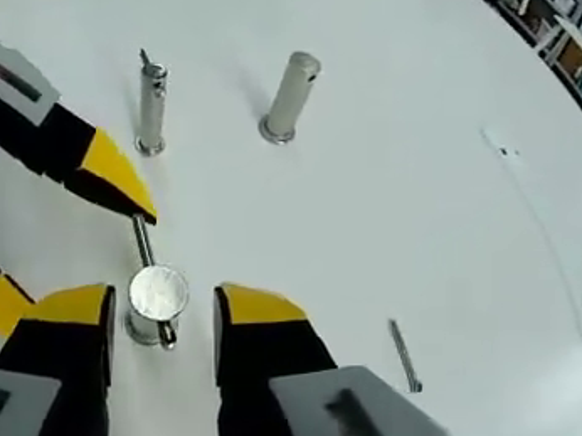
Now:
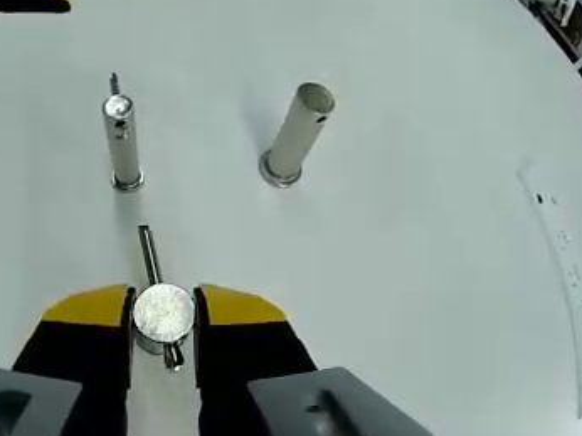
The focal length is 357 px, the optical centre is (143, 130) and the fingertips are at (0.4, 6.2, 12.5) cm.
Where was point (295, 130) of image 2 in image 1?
[290, 91]
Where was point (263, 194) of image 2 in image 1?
[263, 150]
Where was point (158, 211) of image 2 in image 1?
[175, 170]
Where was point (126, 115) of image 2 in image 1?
[162, 79]
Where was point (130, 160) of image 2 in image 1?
[155, 125]
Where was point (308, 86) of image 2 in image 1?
[298, 54]
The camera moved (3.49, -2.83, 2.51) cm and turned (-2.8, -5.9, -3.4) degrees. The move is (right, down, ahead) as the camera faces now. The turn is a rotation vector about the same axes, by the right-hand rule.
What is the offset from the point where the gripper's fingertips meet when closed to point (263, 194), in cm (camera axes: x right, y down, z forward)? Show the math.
Match in image 1: (263, 150)
Lens distortion: small
Without the rotation = (263, 150) rotated by (2.8, 5.9, 3.4) degrees = (304, 141)
Shift in y = 141 - 194 = -53 px
Pixels from centre = 141 - 130 = 11 px
Depth = (focal length · move down - pixels from centre · move ahead) / shift = (357 · (-2.83) - 11 · 2.51) / (-53) = (-1010.31 - 27.61) / (-53) = -1037.92 / (-53) = 19.6 cm
Right of the camera ≈ 6.9 cm
Down from the camera ≈ 3.7 cm
From the fingertips = (right, down, depth) - fingertips = (6.9, 3.7, 19.6) - (0.4, 6.2, 12.5) = (6.5, -2.5, 7.1) cm
If I closed now, would that point be between the fingertips? no
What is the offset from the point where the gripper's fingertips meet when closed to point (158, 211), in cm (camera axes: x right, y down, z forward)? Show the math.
Match in image 1: (175, 170)
Lens distortion: small
Without the rotation = (175, 170) rotated by (2.8, 5.9, 3.4) degrees = (210, 156)
Shift in y = 156 - 211 = -55 px
Pixels from centre = 156 - 130 = 26 px
Depth = (focal length · move down - pixels from centre · move ahead) / shift = (357 · (-2.83) - 26 · 2.51) / (-55) = (-1010.31 - 65.26) / (-55) = -1075.57 / (-55) = 19.6 cm
Right of the camera = (x - centre x) · depth / focal length = (158 - 143) · 19.6 / 357 = 0.8 cm
Down from the camera = (y - centre y) · depth / focal length = (211 - 130) · 19.6 / 357 = 4.4 cm
From the fingertips = (right, down, depth) - fingertips = (0.8, 4.4, 19.6) - (0.4, 6.2, 12.5) = (0.4, -1.8, 7.1) cm
If I closed now, would that point be between the fingertips? no
